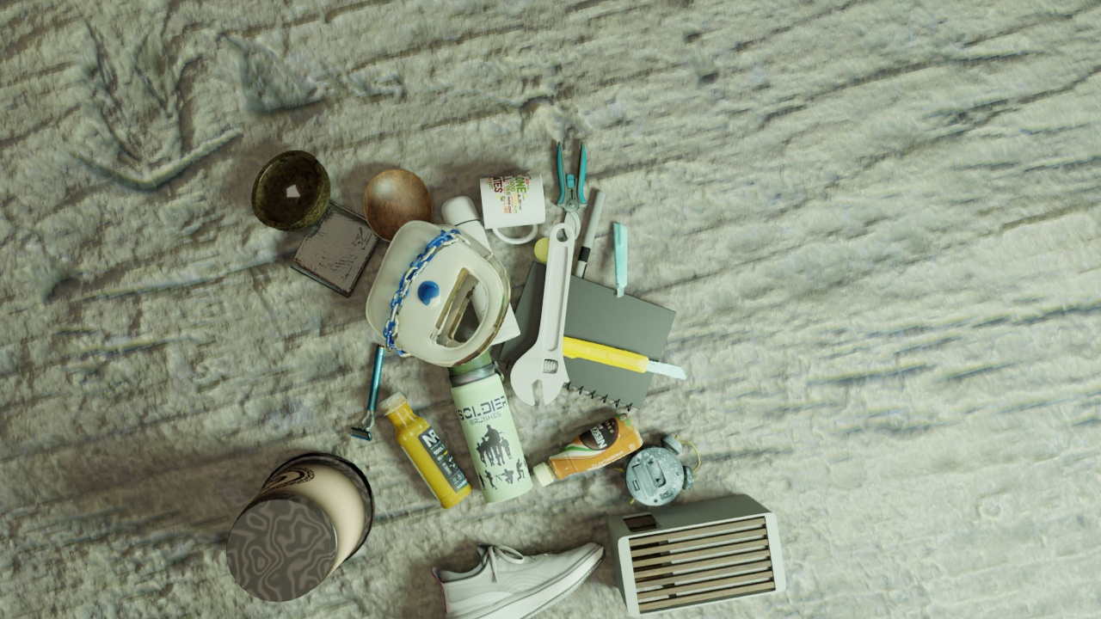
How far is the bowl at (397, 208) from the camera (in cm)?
118.6
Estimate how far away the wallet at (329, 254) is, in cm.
118.3
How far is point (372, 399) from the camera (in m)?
1.180
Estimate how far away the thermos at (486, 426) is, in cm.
117.4
